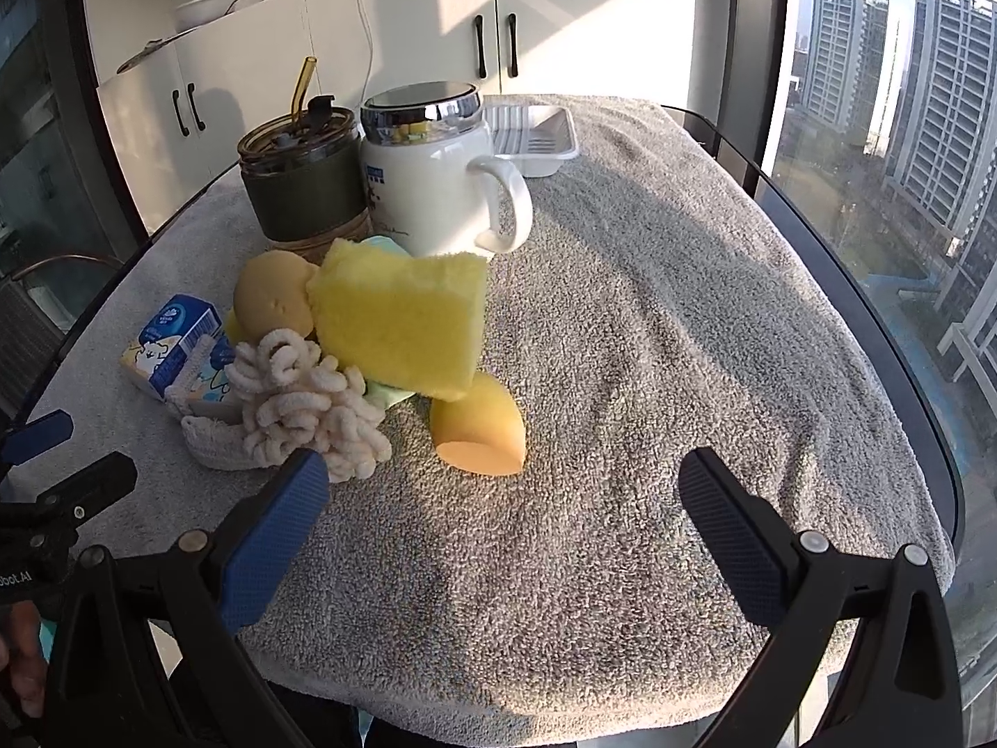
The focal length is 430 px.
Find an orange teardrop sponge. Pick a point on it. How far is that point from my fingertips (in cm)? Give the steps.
Where the fingertips would meet: at (505, 446), depth ≈ 12.9 cm
Orange teardrop sponge: at (478, 430), depth ≈ 16.1 cm
Ahead = object depth - fingertip depth = 16.1 - 12.9 = 3.2 cm
Right of the fingertips ≈ -1.0 cm
Down from the fingertips ≈ 0.3 cm
Straight-line distance = sqrt(ahead^2 + right^2 + down^2) = sqrt(3.2^2 + (-1.0)^2 + 0.3^2) = 3.4 cm
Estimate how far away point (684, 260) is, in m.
0.29
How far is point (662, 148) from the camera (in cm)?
46.8
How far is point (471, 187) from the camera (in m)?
0.25
